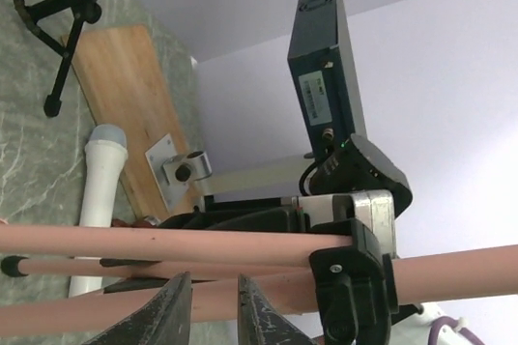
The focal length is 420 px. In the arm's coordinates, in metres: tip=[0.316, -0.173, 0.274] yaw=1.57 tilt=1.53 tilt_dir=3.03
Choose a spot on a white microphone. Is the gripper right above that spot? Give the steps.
White microphone: pixel (104, 149)
Where the gripper would land: left of the image
Gap right in the image: about 0.150 m
Gap up in the image: about 0.276 m
Image right, in the arm's axes = (cos(yaw), sin(yaw)) = (cos(1.57), sin(1.57)) = (0.001, 1.000)
Image up, in the arm's axes = (-sin(yaw), cos(yaw)) = (-1.000, 0.001)
Move = gap right * image right + gap up * image up = 0.150 * (0.001, 1.000) + 0.276 * (-1.000, 0.001) = (-0.276, 0.150) m
Target = tip + move = (0.316, -0.173) + (-0.276, 0.150) = (0.040, -0.023) m
Distance to move = sqrt((-0.276)^2 + 0.150^2) = 0.314 m
Lined up (within 0.02 m)? 0.314 >= 0.02, so no
